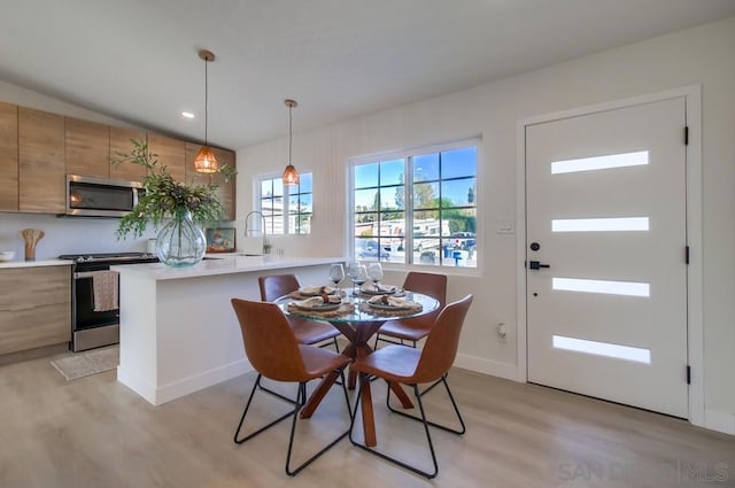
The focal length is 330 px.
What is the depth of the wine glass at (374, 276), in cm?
225.8
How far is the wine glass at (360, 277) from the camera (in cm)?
224.2
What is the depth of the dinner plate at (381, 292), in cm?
226.6
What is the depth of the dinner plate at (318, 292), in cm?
219.1
